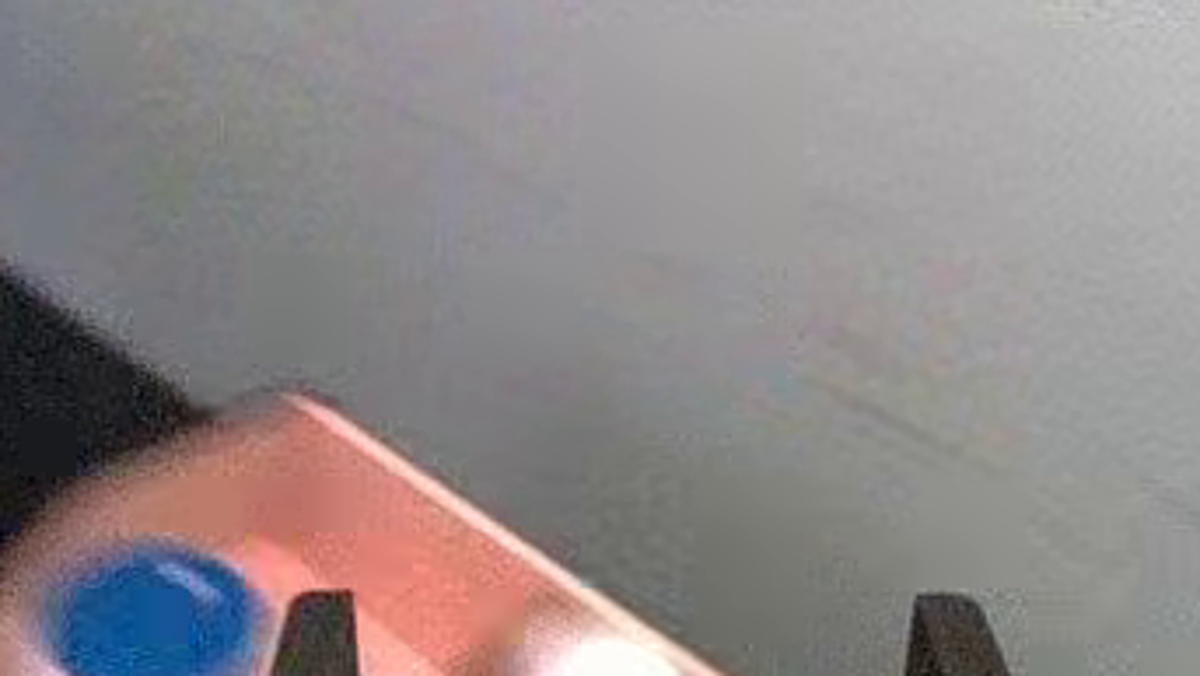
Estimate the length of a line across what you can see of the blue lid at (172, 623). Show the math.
Actual size ≈ 4.6 cm
Opposite edges: (43, 610), (252, 631)
Size in pixels = √((252 - 43)² + (631 - 610)²) = 210 px
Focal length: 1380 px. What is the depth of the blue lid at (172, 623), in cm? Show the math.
Distance = focal length · actual size / size in pixels = 1380 · 4.6 / 210 = 30.2 cm
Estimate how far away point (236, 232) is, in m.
0.603
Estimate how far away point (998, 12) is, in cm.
39.8
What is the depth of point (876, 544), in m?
0.457
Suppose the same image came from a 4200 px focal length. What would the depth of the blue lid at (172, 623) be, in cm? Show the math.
Distance = focal length · actual size / size in pixels = 4200 · 4.6 / 210 = 92.0 cm
